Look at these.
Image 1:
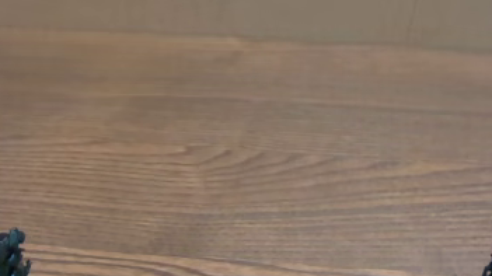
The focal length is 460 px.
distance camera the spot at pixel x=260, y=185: I'd estimate 0.367 m.
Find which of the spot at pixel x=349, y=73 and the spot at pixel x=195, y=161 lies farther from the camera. Farther: the spot at pixel x=349, y=73
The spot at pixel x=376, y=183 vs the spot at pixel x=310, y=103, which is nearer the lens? Should be the spot at pixel x=376, y=183.
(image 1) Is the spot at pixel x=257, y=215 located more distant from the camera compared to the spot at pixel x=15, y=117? no
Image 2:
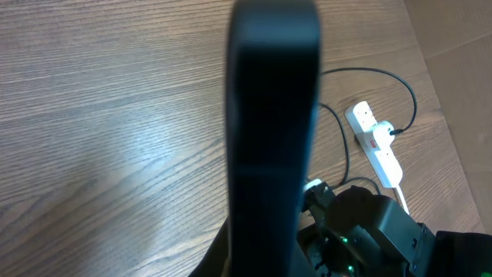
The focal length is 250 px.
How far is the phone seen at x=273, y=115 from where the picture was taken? Approximately 0.044 m.
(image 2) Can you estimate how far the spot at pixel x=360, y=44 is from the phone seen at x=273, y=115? Straight line: 0.693 m.
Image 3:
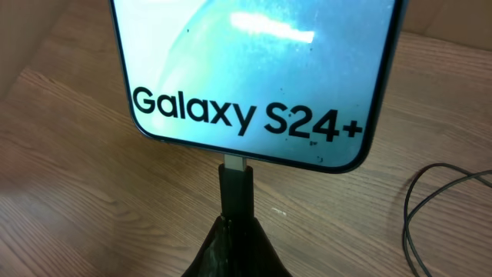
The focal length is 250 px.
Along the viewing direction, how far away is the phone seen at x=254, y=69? Looks like 0.064 m.
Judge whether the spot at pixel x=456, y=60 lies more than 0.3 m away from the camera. yes
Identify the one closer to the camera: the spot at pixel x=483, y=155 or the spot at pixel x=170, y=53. Closer: the spot at pixel x=170, y=53
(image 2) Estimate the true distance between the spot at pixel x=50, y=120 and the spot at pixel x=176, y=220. Around 0.198 m, point to point.
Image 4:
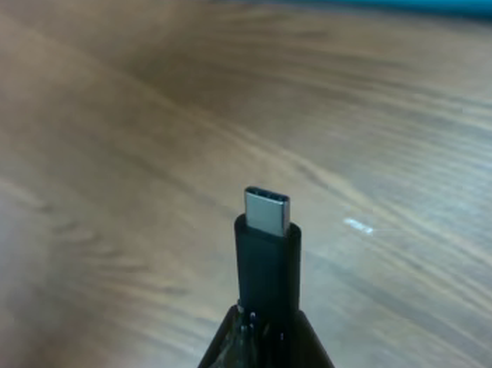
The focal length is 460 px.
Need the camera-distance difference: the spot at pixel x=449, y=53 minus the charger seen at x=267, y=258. It's 0.303 m deeper.
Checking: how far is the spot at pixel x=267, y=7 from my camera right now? I'd say 0.445 m.
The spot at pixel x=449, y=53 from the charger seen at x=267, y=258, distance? Roughly 0.375 m in a straight line.
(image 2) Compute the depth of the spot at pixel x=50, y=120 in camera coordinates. 0.294 m, roughly.
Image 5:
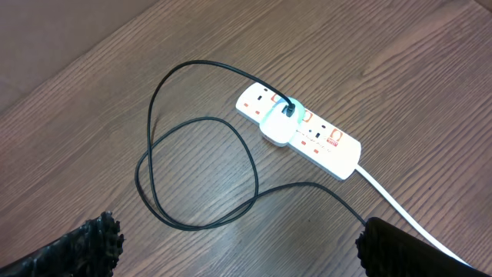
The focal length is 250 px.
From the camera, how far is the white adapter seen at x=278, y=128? About 0.355 m from the camera.
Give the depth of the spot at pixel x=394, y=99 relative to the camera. Looks like 0.409 m.
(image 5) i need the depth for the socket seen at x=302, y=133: Depth: 0.380 m.
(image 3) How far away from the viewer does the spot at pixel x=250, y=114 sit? The depth is 0.069 m.
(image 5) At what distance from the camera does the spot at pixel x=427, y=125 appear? Roughly 0.395 m.
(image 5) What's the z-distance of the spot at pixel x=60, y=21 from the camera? Close to 0.410 m.
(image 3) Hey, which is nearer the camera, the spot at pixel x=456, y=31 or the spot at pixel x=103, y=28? The spot at pixel x=456, y=31 is closest.
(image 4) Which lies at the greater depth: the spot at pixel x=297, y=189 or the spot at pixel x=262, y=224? The spot at pixel x=297, y=189 is the farther one.
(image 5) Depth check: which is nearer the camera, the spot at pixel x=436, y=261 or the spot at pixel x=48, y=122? The spot at pixel x=436, y=261, I think.
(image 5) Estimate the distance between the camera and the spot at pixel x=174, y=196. Around 0.395 m.
